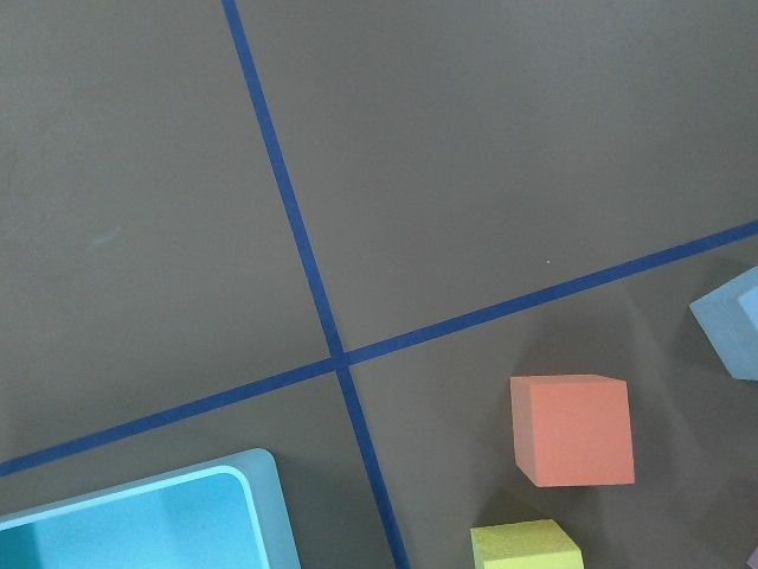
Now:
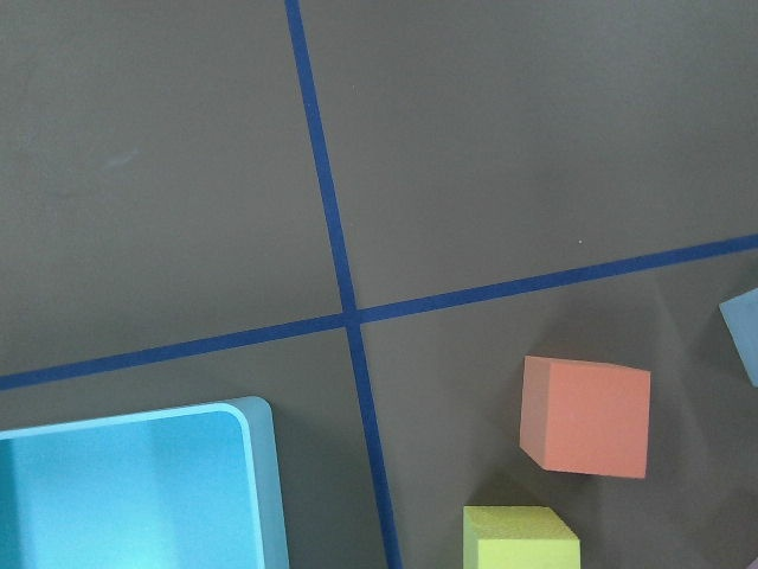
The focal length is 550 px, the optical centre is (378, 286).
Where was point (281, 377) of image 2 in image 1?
[280, 426]
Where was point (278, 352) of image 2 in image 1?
[275, 403]
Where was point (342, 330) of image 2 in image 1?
[333, 374]
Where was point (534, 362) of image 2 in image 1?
[518, 382]
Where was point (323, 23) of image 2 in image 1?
[281, 86]
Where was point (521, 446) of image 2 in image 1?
[517, 464]
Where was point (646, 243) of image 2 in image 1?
[611, 255]
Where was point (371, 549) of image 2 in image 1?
out of view
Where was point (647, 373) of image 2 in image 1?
[623, 382]
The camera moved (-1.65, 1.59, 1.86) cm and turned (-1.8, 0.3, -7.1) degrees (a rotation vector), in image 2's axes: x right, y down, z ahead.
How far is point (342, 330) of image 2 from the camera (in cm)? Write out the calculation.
Same point in image 1: (333, 374)
Lens distortion: small
Without the rotation = (333, 374) rotated by (1.8, -0.3, 7.1) degrees = (321, 350)
Disparity in x = 321 - 342 = -21 px
Pixels from centre = 321 - 378 = -57 px
Depth = (focal length * move right - pixels from centre * move ahead) / disparity = (550 * (-1.65) - (-57) * 1.86) / (-21) = (-907.5 - (-106.02)) / (-21) = -801.48 / (-21) = 38.2 cm
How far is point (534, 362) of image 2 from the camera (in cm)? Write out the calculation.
Same point in image 1: (518, 382)
Lens distortion: small
Without the rotation = (518, 382) rotated by (1.8, -0.3, 7.1) degrees = (502, 380)
Disparity in x = 502 - 534 = -32 px
Pixels from centre = 502 - 378 = 124 px
Depth = (focal length * move right - pixels from centre * move ahead) / disparity = (550 * (-1.65) - 124 * 1.86) / (-32) = (-907.5 - 230.64) / (-32) = -1138.14 / (-32) = 35.6 cm
